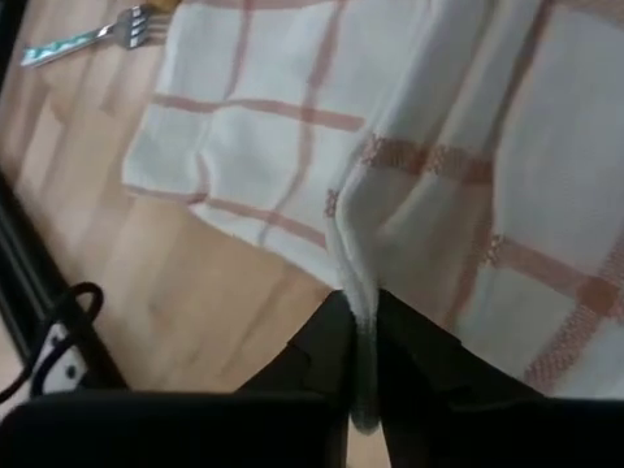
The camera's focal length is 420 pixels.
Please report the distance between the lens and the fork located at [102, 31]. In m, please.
0.324m
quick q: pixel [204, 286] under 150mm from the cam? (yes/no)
No
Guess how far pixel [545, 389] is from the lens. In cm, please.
14.5cm
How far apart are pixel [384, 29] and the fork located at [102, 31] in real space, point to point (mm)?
247mm
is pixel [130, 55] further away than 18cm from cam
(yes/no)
Yes
